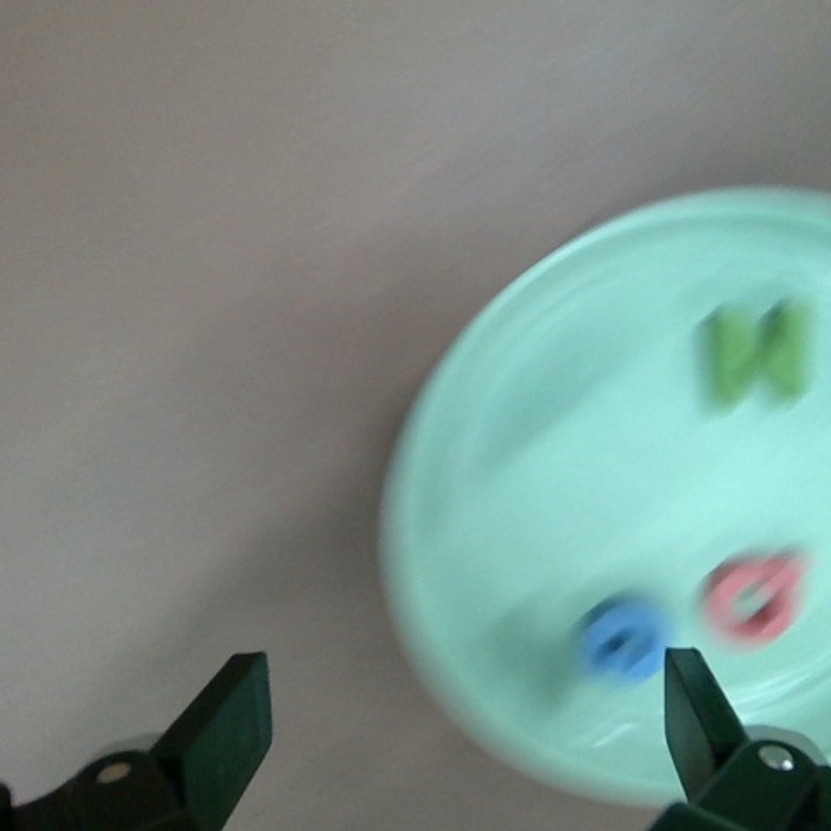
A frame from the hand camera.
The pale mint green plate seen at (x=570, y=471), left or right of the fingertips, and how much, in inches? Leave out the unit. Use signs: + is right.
+1.2

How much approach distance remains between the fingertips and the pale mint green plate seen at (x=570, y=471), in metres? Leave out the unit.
0.062

